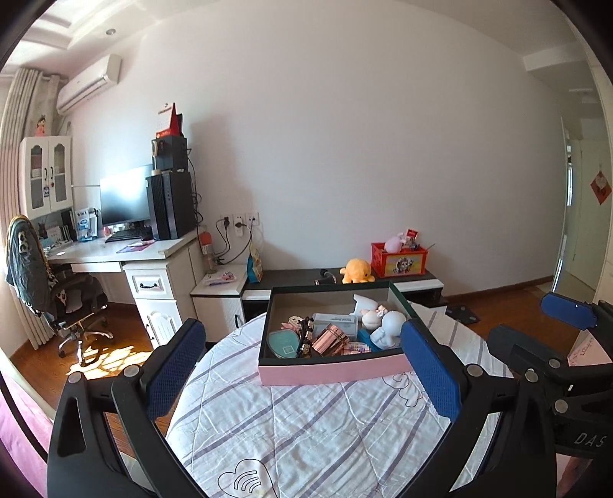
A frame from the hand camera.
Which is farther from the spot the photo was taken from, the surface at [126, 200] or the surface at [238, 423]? The surface at [126, 200].
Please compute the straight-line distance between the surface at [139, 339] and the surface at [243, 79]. Roughly 6.5 feet.
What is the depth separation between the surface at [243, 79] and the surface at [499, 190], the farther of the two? Roughly 0.7 feet.
